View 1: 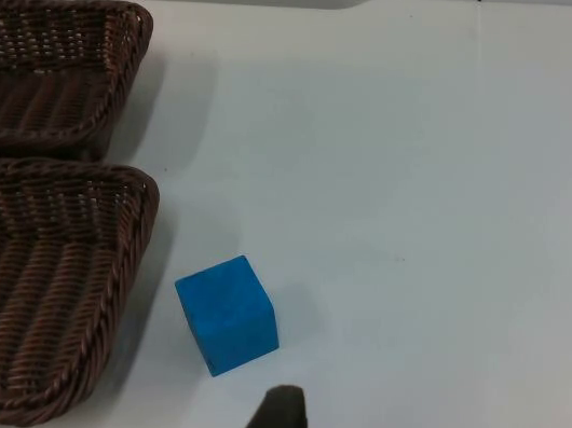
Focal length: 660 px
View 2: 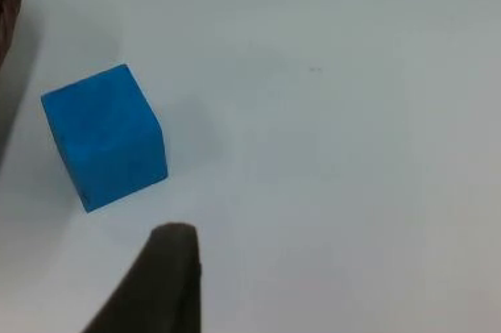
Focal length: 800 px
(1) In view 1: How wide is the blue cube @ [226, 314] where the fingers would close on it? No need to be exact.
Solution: 5 cm
